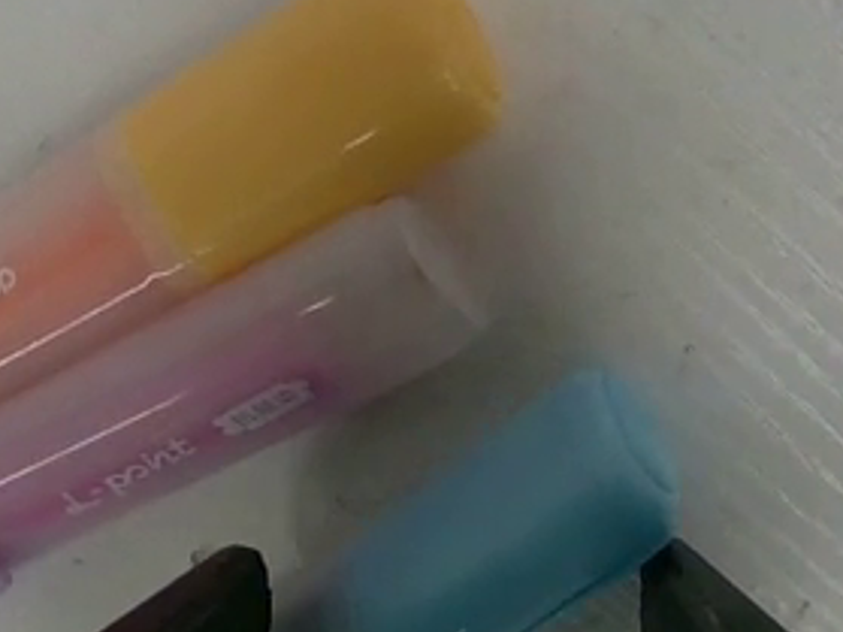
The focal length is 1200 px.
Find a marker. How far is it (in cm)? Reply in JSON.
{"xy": [364, 306], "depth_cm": 13.7}
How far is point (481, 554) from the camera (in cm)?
13.2
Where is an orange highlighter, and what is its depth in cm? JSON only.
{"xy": [358, 86], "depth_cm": 12.7}
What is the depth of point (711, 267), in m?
0.138
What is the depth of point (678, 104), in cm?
13.4
